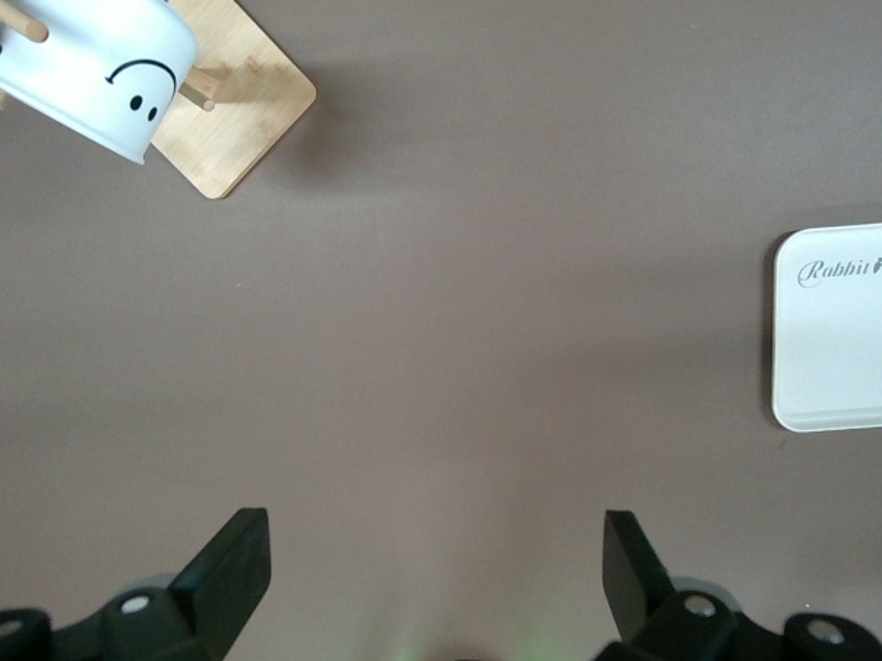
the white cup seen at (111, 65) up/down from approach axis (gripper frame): up: 19.2cm
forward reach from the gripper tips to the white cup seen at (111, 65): 15.9cm
